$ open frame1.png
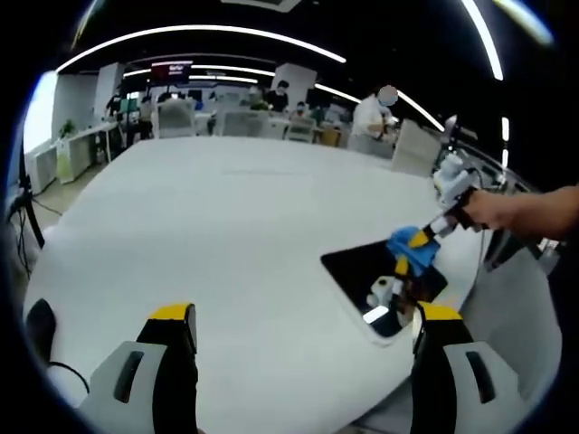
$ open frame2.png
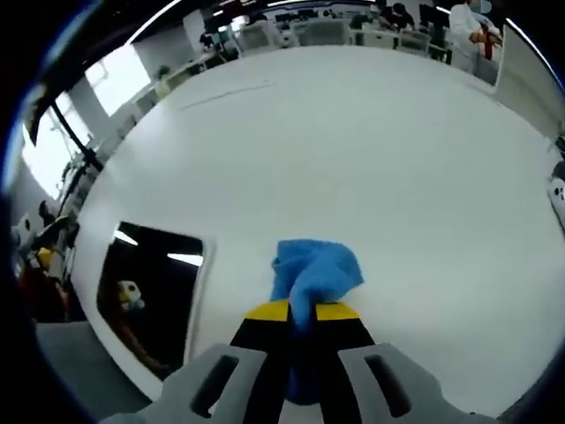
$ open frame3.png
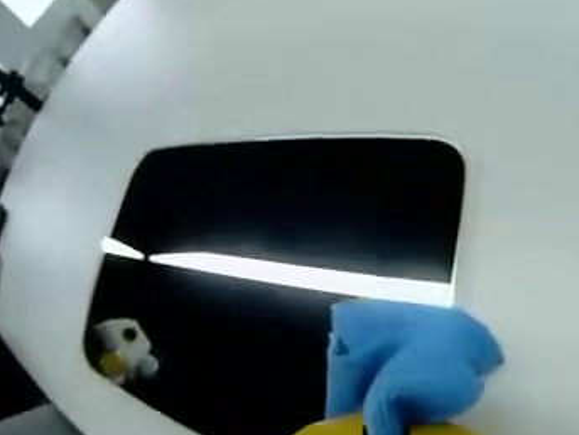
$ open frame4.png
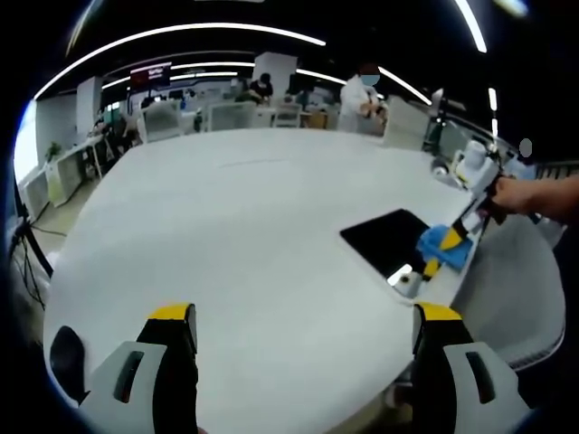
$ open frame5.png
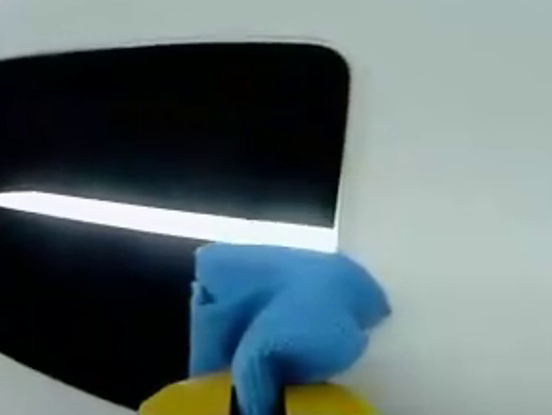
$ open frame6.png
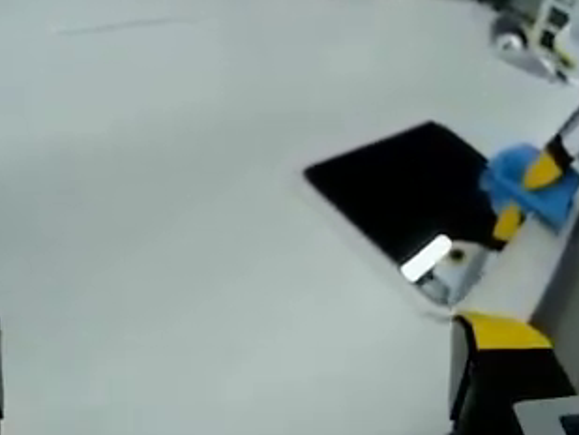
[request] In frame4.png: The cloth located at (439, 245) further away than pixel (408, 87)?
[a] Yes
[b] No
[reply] b
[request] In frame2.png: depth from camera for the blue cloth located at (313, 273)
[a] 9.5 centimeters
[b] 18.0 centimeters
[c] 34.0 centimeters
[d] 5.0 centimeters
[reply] a
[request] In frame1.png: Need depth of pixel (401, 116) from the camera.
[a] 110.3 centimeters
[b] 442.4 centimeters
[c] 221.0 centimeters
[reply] b
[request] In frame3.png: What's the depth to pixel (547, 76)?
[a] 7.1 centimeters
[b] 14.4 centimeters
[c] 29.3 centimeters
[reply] b
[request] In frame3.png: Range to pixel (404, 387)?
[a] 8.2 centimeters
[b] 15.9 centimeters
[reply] a
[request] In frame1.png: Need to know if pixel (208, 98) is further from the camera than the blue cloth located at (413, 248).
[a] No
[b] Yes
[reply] b
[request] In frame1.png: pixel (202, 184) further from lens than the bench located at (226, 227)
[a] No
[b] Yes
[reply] b
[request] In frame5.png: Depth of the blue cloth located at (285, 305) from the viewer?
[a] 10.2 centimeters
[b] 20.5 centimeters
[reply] a
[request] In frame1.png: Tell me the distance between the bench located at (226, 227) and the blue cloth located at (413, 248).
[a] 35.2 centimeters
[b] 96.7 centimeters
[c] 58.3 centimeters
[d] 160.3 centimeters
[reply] a
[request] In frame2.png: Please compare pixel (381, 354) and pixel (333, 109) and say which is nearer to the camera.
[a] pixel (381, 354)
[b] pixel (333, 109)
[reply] a
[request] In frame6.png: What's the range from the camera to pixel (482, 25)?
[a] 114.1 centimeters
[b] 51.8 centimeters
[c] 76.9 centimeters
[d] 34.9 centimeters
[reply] a
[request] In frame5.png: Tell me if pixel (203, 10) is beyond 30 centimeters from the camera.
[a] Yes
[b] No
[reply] b
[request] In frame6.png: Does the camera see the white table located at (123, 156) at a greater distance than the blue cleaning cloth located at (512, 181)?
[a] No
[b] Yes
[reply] a
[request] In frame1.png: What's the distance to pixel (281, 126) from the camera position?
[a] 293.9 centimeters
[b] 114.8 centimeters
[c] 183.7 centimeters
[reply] a
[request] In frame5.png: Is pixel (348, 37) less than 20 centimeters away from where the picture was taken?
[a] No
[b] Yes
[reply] b
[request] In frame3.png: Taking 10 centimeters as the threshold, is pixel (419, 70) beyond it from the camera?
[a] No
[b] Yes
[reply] b
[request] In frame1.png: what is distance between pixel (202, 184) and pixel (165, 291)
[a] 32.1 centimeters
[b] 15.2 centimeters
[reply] a
